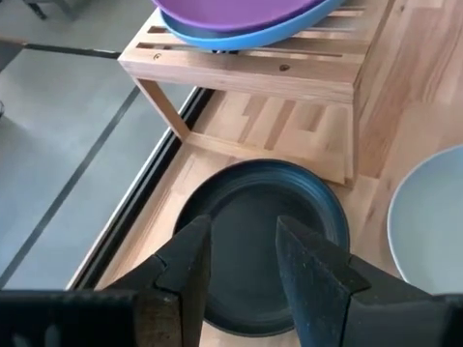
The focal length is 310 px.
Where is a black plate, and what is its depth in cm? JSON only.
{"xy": [263, 188], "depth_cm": 38.4}
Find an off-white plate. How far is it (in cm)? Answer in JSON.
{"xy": [456, 217], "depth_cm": 29.9}
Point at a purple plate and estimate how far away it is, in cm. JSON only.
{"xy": [220, 14], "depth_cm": 25.9}
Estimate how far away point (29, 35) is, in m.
3.22
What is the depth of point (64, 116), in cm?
223.4
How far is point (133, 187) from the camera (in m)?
0.46
